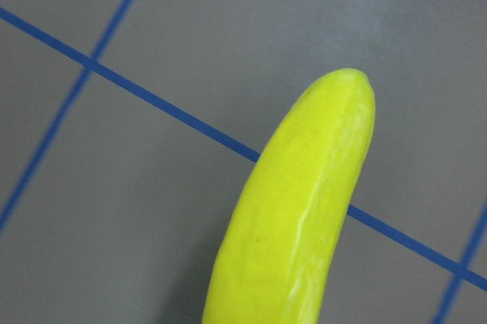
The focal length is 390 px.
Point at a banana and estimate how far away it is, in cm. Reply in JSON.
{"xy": [274, 255], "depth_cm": 14.2}
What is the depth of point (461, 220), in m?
0.371
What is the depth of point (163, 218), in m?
0.377
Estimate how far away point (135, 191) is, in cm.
38.0
